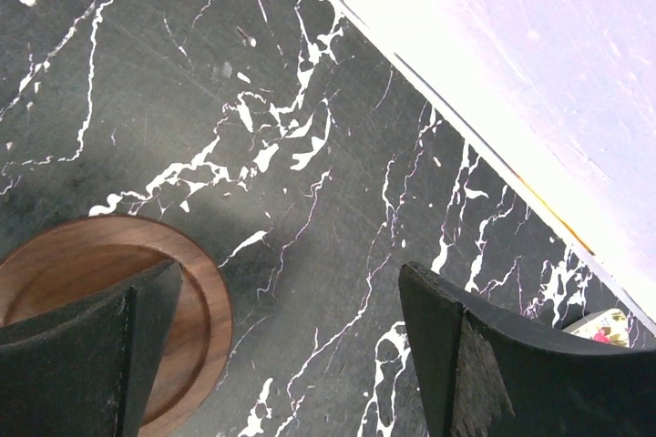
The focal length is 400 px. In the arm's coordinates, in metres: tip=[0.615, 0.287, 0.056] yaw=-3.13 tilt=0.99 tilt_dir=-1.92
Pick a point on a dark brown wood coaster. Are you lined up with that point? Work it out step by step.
Dark brown wood coaster: at (90, 252)
Going straight down, the gripper lands at: (255, 263)
Error right in the picture ≈ -0.066 m
Error up in the picture ≈ 0.008 m
Picture right, in the arm's axes = (cos(yaw), sin(yaw)) = (cos(-3.13), sin(-3.13)) = (-1.000, -0.012)
Picture up, in the arm's axes = (-sin(yaw), cos(yaw)) = (0.012, -1.000)
Move = error right × picture right + error up × picture up = -0.066 × (-1.000, -0.012) + 0.008 × (0.012, -1.000) = (0.066, -0.007) m
New position = tip + move = (0.615, 0.287) + (0.066, -0.007) = (0.681, 0.280) m
Distance to move = √(0.066² + (-0.007)²) = 0.066 m
Lined up (within 0.02 m)? 0.066 ≥ 0.02, so no
